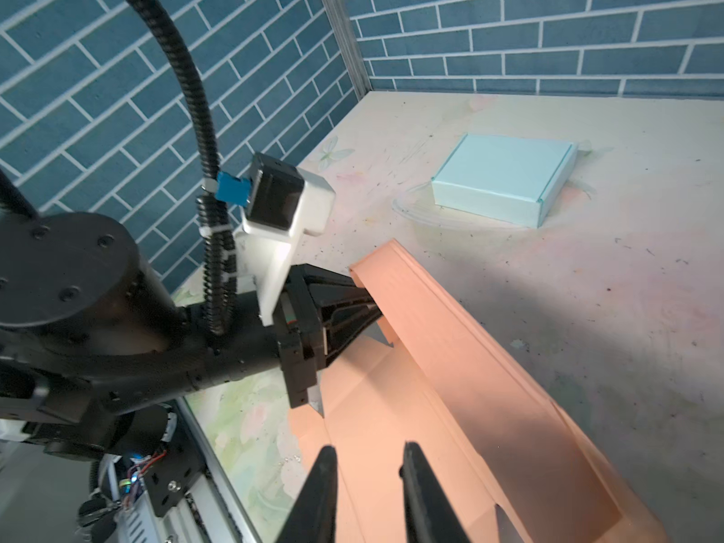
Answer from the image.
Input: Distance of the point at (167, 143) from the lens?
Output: It's about 58.3 centimeters away.
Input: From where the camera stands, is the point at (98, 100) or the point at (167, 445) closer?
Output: I'd say the point at (167, 445).
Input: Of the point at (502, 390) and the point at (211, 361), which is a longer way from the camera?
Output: Farther: the point at (211, 361)
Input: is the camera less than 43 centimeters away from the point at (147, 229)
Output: no
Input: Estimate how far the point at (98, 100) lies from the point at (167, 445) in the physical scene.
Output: Looks like 50.7 centimeters.
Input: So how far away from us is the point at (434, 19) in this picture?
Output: Approximately 60.2 centimeters.
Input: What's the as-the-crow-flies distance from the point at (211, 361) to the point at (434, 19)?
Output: Just about 68.9 centimeters.
